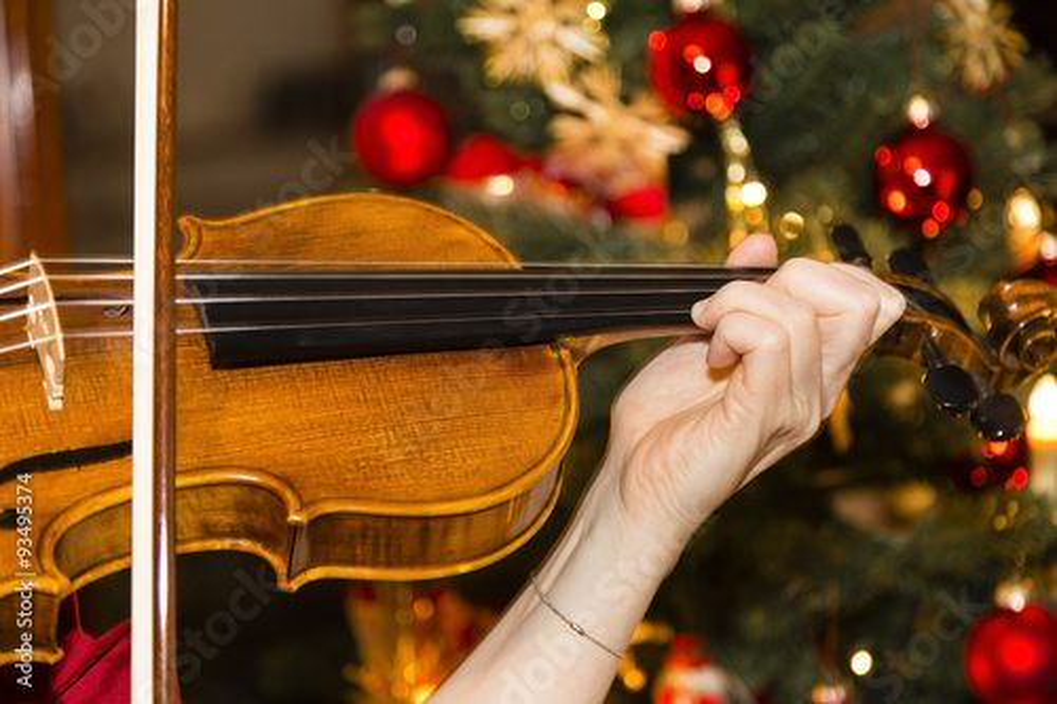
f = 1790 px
Q: Tell me which of the red bauble ornament seen at (700, 66) and the thin chain bracelet sits nearer to the lens. Tell me briefly.
A: That's the thin chain bracelet.
Q: How far is the tuning peg seen at (948, 383) from me, looking through this camera? Tell me briefly.
A: Approximately 74.0 cm.
Q: the depth at the point at (275, 457)? Tell me briefly.
A: The camera is 70.2 cm from the point at (275, 457).
Q: Is the camera more than 70 cm away from the point at (825, 559)?
A: Yep
Q: At what distance from the camera does the point at (307, 474) appear? Tell me briefly.
A: Roughly 70.2 cm.
